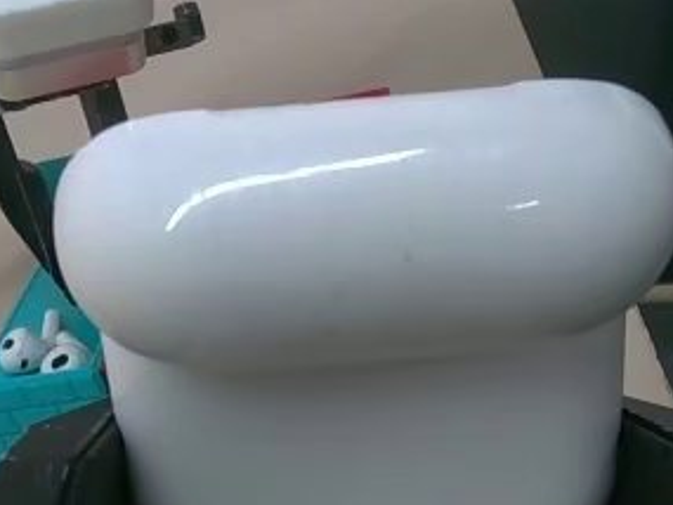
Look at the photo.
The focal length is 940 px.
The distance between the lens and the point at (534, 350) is 8.3 cm.
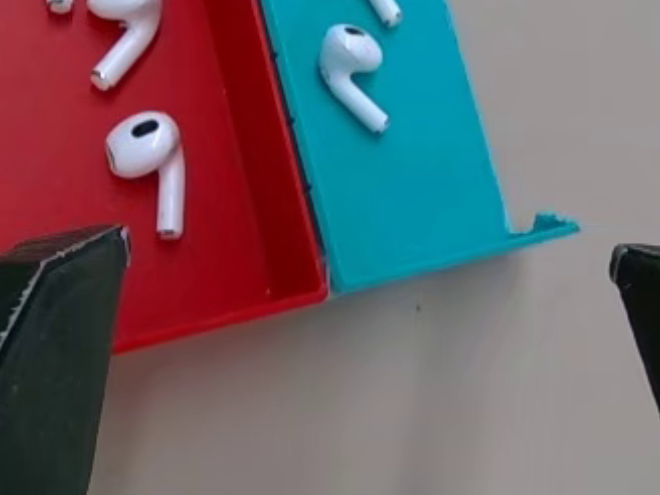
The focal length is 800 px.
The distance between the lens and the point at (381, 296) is 21.9 cm.
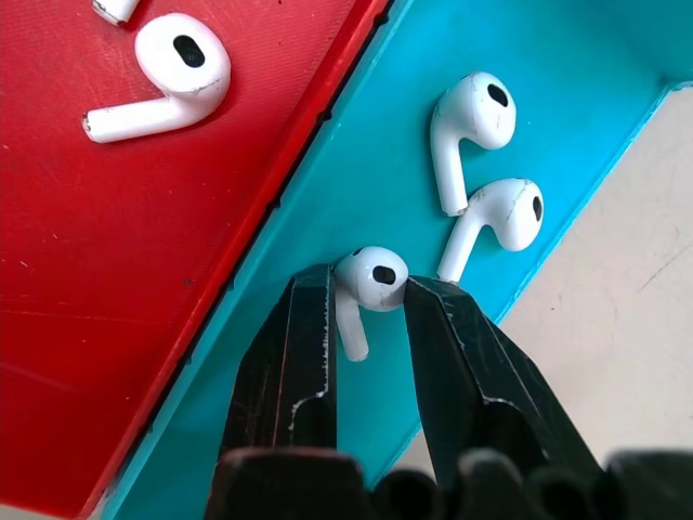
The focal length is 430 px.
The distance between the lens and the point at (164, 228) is 9.6 cm.
